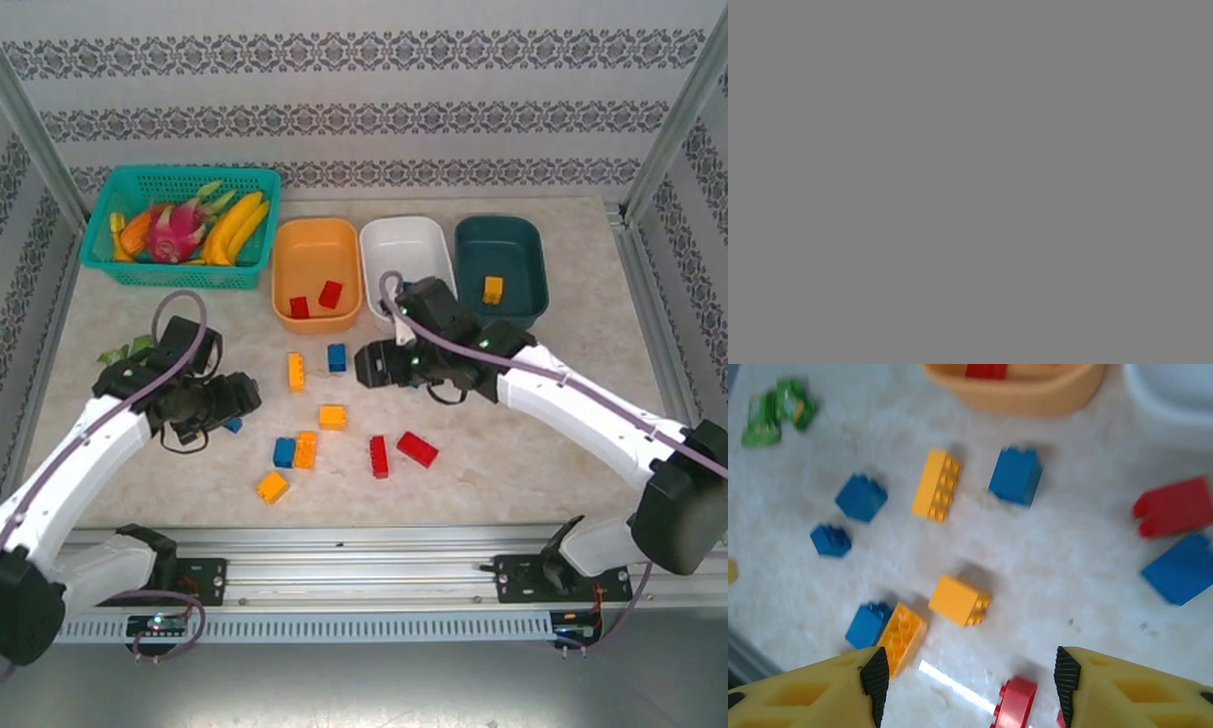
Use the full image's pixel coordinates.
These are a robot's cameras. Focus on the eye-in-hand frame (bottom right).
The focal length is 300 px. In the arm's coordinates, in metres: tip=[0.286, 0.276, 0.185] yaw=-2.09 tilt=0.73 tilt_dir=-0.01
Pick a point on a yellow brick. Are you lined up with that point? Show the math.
Yellow brick: pixel (959, 600)
Going straight down, the gripper lands at: (1053, 624)
Gap right in the image ≈ -0.071 m
Gap up in the image ≈ 0.021 m
Image right, in the arm's axes = (cos(yaw), sin(yaw)) = (cos(-2.09), sin(-2.09)) = (-0.496, -0.868)
Image up, in the arm's axes = (-sin(yaw), cos(yaw)) = (0.868, -0.496)
Move = gap right · image right + gap up · image up = -0.071 · (-0.496, -0.868) + 0.021 · (0.868, -0.496) = (0.053, 0.051) m
New position = tip + move = (0.286, 0.276) + (0.053, 0.051) = (0.339, 0.327) m
Length of the move = √(0.053² + 0.051²) = 0.074 m
Lined up (within 0.02 m)? 0.074 ≥ 0.02, so no
